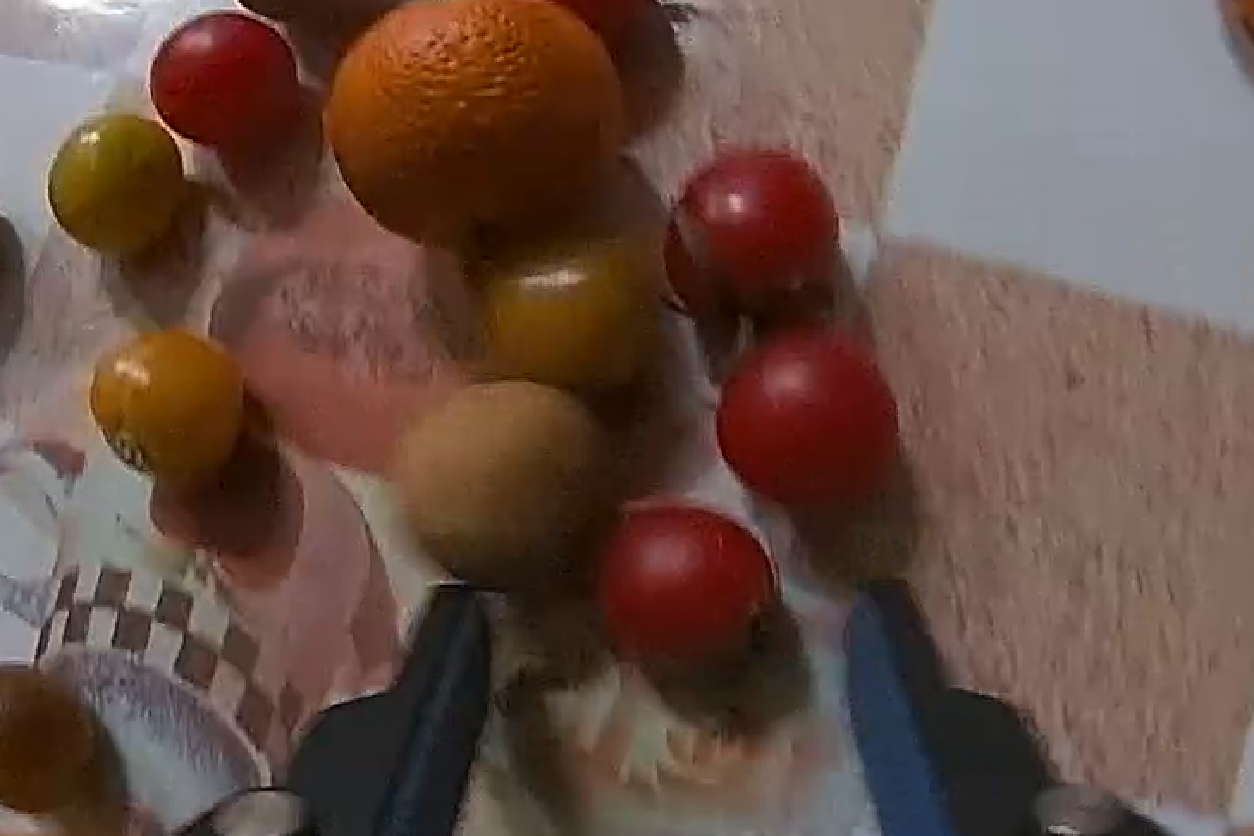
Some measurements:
A person stands in front of the camera, facing it. Which of their hands, left or right, is farther from the yellow fruit at [119, 181]?
Left
Suppose the picture is mirrored top-to-bottom. Is the yellow fruit at [119, 181] then to the right or left of the red cherry tomato at [807, 413]?
Left
To crop the red cherry tomato at [807, 413] out of the photo while keeping the yellow fruit at [119, 181], which edge should you trim from: top or bottom?
Bottom
